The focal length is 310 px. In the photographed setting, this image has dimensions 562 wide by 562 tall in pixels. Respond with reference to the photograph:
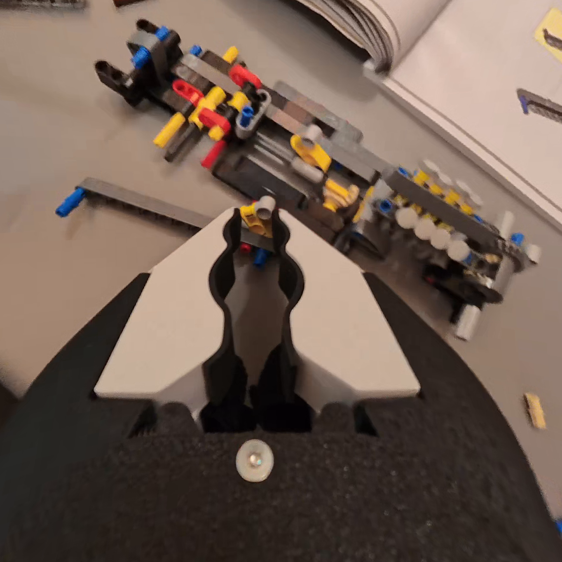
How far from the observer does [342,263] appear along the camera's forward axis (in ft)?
0.33

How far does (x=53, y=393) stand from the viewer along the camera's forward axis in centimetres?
6.3

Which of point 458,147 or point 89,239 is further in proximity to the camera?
point 458,147

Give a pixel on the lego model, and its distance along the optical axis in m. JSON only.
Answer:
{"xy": [291, 146], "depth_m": 0.152}

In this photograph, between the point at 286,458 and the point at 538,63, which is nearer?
the point at 286,458

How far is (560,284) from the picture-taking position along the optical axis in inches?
7.35

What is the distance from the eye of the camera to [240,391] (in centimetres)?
15.1

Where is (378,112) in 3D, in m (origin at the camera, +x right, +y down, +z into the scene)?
(0.055, -0.097, 0.173)

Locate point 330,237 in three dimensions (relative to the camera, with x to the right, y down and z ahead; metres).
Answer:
(0.023, -0.023, 0.156)

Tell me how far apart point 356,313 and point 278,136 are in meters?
0.11

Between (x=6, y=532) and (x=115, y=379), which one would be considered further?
(x=115, y=379)

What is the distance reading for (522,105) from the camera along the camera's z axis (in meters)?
0.18

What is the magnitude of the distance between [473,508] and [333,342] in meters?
0.04

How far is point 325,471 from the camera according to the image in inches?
2.08

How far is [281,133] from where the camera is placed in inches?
6.13

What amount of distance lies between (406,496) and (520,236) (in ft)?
0.58

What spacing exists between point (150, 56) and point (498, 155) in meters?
0.19

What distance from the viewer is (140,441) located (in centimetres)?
5.4
